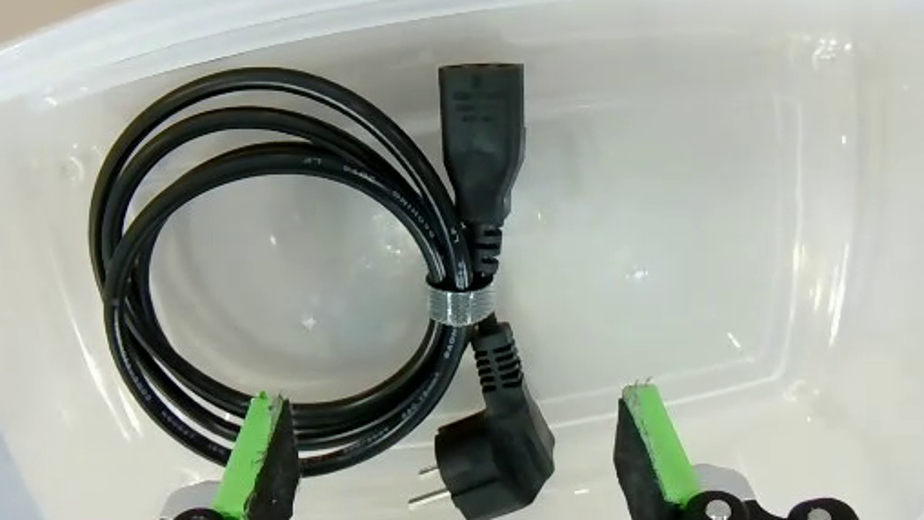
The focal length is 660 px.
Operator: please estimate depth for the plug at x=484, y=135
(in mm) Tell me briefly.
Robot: 175 mm or so.
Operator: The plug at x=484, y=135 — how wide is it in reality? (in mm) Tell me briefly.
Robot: About 19 mm.
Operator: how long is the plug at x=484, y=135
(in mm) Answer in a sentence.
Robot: That's around 61 mm.
